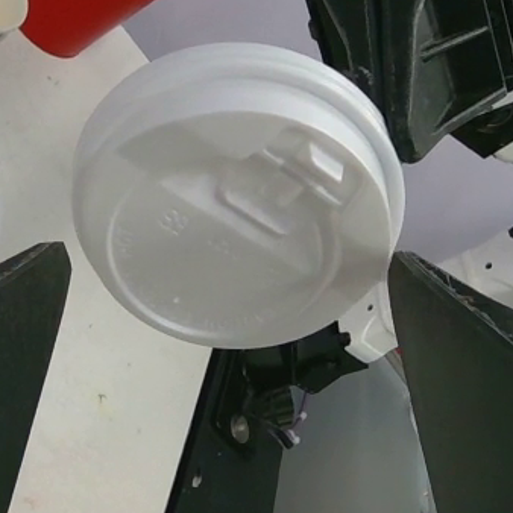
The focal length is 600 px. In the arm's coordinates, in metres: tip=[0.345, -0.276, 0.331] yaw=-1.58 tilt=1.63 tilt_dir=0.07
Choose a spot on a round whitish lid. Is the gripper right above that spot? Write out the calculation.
Round whitish lid: pixel (240, 184)
Going straight down, the gripper lands at: (225, 259)
Gap right in the image ~ -0.014 m (measured in the arm's xy plane; from this camera angle, the point appears right of the landing spot)
Gap up in the image ~ 0.006 m
Image right, in the arm's axes = (cos(yaw), sin(yaw)) = (cos(-1.58), sin(-1.58)) = (-0.009, -1.000)
Image up, in the arm's axes = (-sin(yaw), cos(yaw)) = (1.000, -0.009)
Move = gap right * image right + gap up * image up = -0.014 * (-0.009, -1.000) + 0.006 * (1.000, -0.009) = (0.006, 0.014) m
Target = tip + move = (0.345, -0.276) + (0.006, 0.014) = (0.351, -0.262) m
Length of the move = sqrt(0.006**2 + 0.014**2) = 0.015 m
Lined up (within 0.02 m)? 0.015 < 0.02, so yes
